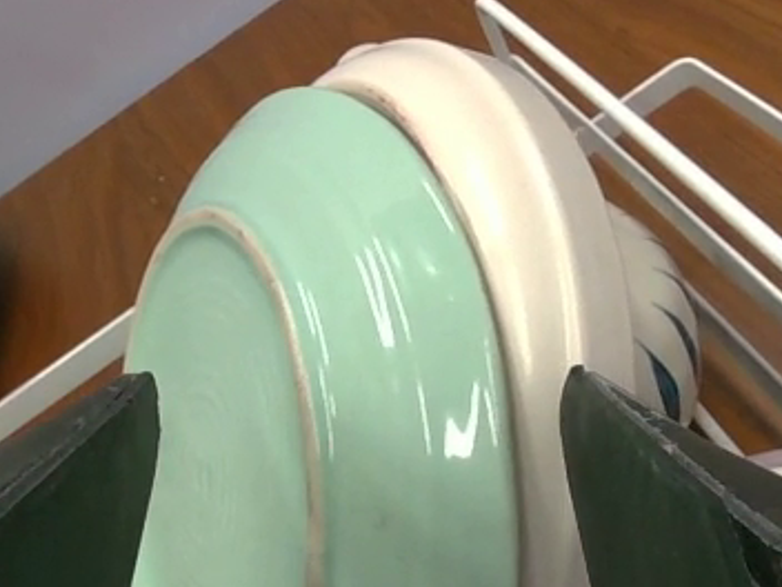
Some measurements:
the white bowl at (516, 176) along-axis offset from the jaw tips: 41 millimeters.
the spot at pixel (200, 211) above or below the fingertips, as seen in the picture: Above.
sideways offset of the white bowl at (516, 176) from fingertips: Right by 30 millimeters.
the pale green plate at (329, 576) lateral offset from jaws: Left by 5 millimeters.
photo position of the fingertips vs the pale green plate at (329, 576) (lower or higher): Higher.
